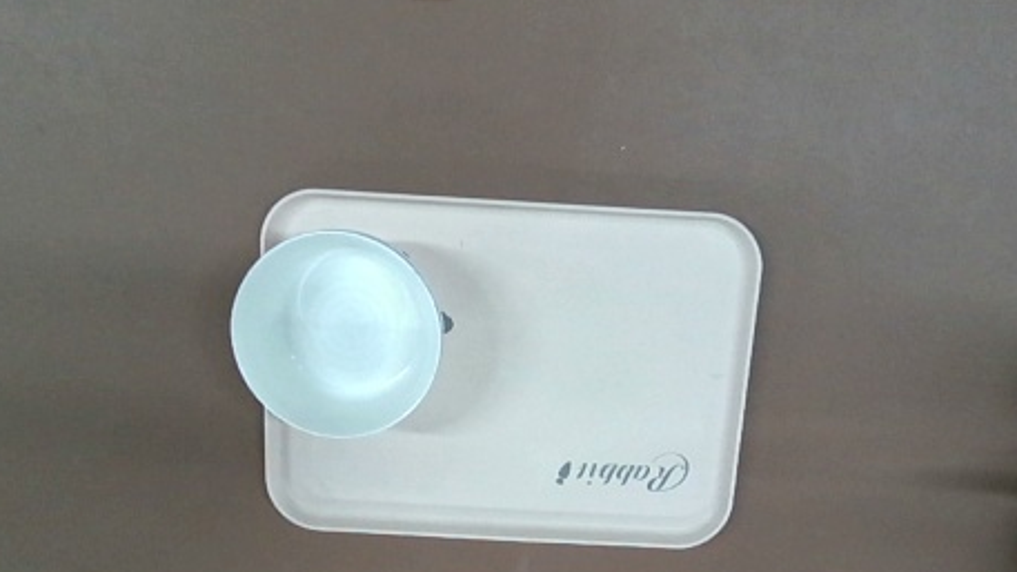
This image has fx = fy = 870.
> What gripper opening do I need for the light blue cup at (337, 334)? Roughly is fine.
12 cm.
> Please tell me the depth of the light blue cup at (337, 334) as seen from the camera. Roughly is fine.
53 cm.
